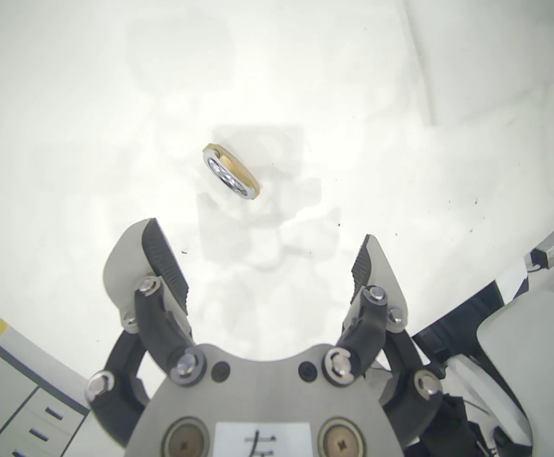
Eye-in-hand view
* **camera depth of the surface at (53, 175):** 7 inches
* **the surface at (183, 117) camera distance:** 6 inches
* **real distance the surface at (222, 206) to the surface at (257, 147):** 2 inches
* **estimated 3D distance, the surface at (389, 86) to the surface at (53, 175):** 11 inches
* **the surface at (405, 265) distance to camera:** 8 inches
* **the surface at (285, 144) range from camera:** 7 inches
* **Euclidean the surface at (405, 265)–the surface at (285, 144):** 7 inches
